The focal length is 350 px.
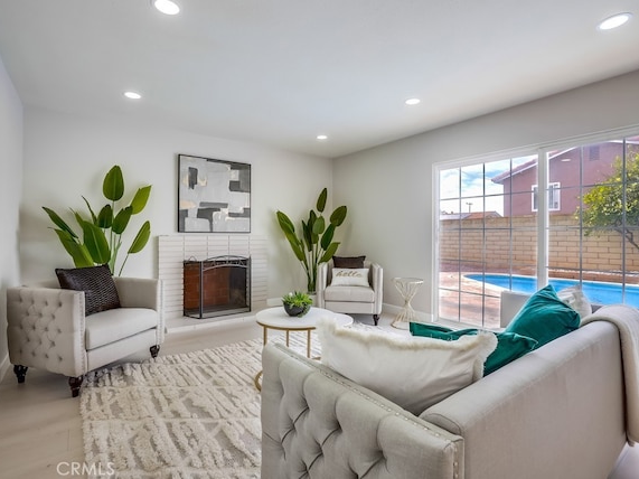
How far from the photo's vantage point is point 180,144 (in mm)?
4421

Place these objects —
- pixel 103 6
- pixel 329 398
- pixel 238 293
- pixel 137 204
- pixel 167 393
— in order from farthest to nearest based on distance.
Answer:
1. pixel 238 293
2. pixel 137 204
3. pixel 167 393
4. pixel 103 6
5. pixel 329 398

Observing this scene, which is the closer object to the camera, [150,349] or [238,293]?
[150,349]

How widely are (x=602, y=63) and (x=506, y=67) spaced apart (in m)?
0.69

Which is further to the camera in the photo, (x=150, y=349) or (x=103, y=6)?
(x=150, y=349)

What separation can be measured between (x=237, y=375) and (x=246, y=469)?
111 cm

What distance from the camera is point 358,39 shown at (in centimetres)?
235

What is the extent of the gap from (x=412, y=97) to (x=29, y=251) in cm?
410

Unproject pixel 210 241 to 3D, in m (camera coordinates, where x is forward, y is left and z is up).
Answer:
(4.62, 1.44, -0.02)

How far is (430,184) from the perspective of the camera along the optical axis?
4.38 meters

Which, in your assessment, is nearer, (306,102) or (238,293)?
(306,102)

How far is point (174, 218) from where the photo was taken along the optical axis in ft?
14.4

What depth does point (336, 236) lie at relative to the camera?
230 inches

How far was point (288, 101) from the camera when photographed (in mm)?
3412

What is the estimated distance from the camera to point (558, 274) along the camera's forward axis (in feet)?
10.9

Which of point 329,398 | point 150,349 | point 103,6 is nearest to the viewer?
point 329,398

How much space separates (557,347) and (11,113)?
13.6 ft

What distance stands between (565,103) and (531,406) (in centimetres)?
328

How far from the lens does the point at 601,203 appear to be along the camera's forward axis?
308 centimetres

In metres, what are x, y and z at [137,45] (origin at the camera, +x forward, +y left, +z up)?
(2.41, 1.27, 1.35)

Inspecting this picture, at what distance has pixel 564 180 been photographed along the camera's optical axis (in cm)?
332

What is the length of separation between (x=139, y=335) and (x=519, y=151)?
3975 millimetres

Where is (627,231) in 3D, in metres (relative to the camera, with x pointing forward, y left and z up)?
(2.93, -2.54, 0.07)
